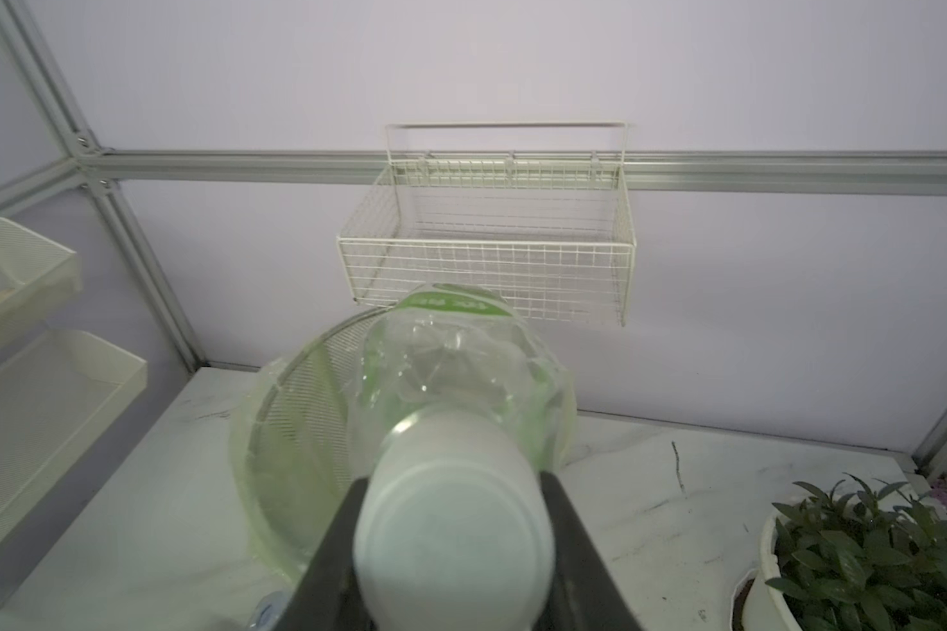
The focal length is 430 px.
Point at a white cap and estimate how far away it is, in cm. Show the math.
Position in the image: (454, 540)
Opposite edges: (356, 529), (551, 529)
Size in the image = 551 - 356 = 195 px
Physical size ~ 3.0 cm
Depth = focal length * physical size / size in the image = 430 * 3.0 / 195 = 6.6 cm
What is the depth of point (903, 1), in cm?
35.1
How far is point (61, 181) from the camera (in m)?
0.61
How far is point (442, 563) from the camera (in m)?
0.07
